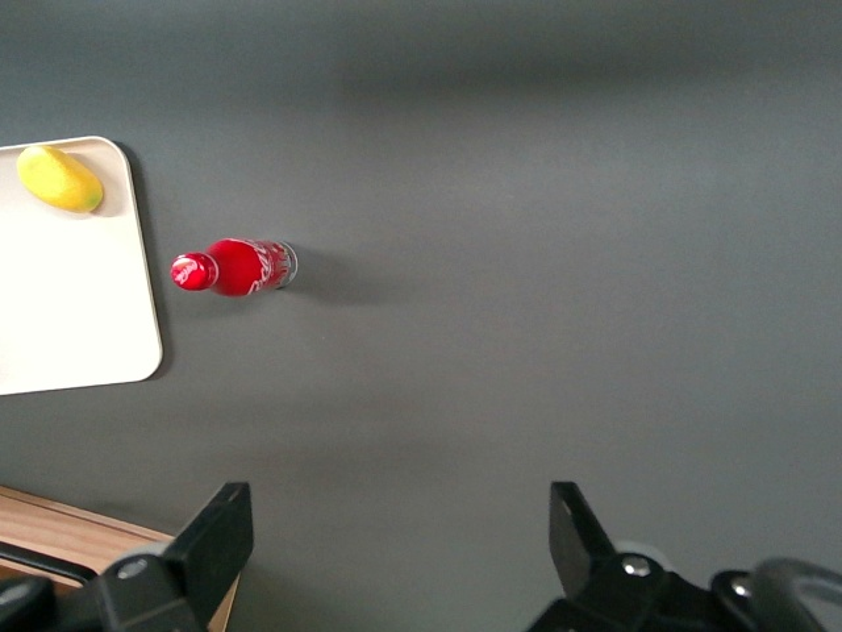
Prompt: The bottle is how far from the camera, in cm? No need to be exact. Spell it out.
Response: forty-two centimetres

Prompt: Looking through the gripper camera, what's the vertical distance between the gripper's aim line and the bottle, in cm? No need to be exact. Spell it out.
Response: up: six centimetres

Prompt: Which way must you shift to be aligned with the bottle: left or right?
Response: left

